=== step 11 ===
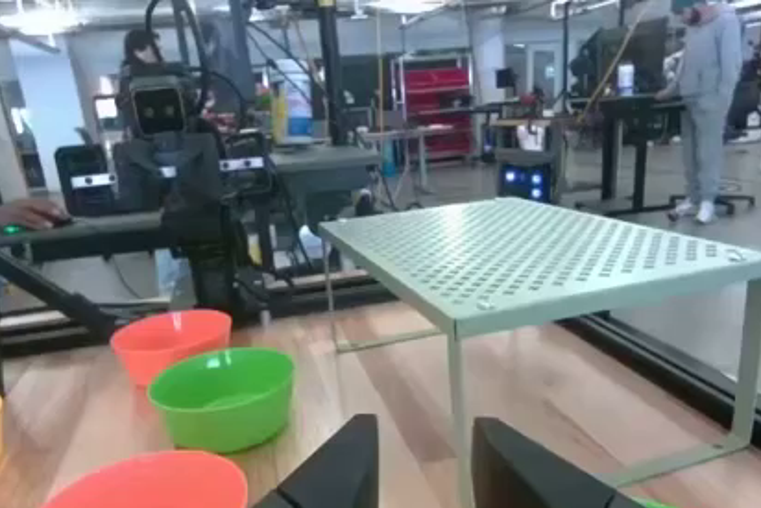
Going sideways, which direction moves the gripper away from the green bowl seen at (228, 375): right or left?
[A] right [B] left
A
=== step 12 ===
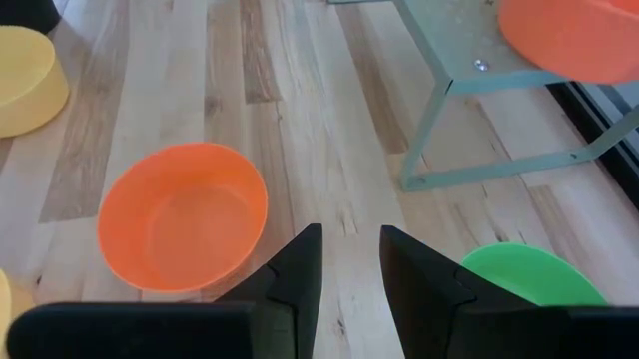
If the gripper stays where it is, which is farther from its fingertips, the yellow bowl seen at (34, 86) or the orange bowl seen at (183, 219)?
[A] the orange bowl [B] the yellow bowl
B
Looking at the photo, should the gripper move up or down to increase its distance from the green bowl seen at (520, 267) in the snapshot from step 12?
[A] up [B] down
A
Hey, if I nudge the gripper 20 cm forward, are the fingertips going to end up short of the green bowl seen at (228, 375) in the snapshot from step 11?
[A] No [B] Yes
B
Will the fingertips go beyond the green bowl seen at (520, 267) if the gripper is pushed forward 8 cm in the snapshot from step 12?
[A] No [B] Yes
A
